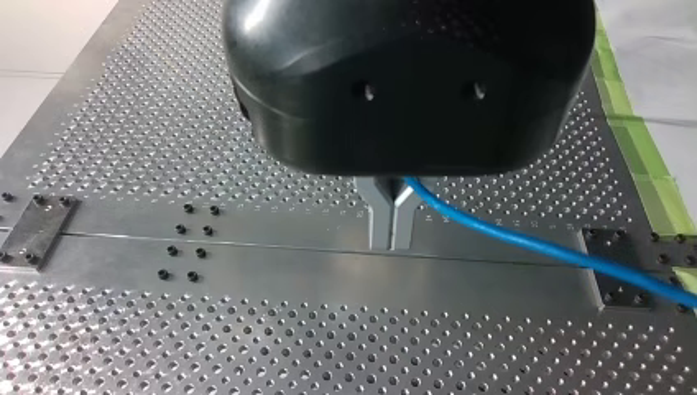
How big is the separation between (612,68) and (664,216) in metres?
0.303

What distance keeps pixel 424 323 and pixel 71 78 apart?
623mm

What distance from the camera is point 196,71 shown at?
751mm

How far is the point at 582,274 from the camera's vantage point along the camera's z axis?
528 millimetres

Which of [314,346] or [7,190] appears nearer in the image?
[314,346]

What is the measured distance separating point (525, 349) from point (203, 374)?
0.980 ft

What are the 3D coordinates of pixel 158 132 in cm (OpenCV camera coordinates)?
(-25.8, -10.6, 66.2)

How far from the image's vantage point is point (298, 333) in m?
0.477

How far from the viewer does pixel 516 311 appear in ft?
1.632

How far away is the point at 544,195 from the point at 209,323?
0.408 m

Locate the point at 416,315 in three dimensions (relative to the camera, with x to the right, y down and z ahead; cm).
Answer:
(6.2, 10.1, 49.3)

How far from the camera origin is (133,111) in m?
0.689

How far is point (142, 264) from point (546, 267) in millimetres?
427

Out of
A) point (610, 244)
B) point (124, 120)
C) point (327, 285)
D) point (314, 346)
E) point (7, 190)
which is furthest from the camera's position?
point (124, 120)

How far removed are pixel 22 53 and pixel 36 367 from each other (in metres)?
0.561

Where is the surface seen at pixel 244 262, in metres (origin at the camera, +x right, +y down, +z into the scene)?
(-0.117, 0.052, 0.529)

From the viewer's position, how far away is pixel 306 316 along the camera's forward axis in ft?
1.603

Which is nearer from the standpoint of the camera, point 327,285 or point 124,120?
point 327,285

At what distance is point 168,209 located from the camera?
575 millimetres

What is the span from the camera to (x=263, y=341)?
0.471 metres

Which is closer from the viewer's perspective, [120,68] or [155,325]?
[155,325]

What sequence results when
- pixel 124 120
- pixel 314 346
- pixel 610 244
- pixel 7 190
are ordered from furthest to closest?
pixel 124 120
pixel 7 190
pixel 610 244
pixel 314 346

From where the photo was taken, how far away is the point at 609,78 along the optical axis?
761 mm
